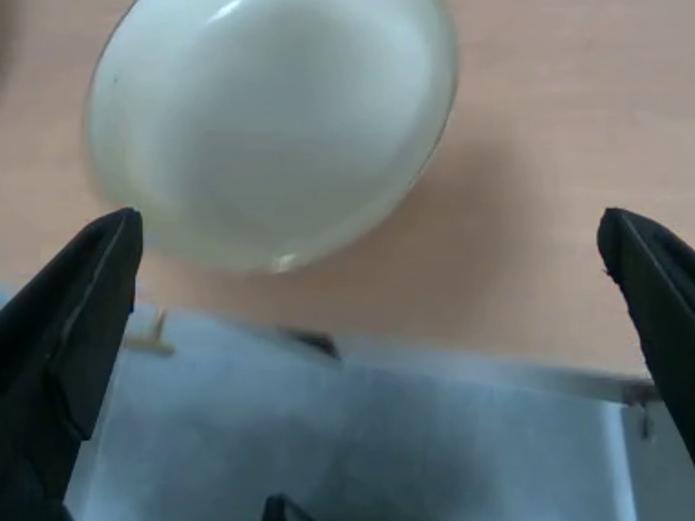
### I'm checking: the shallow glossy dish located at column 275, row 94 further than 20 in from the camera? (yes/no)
No.

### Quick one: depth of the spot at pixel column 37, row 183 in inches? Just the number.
11.5

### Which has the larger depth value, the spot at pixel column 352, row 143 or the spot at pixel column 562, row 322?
spot at pixel column 352, row 143

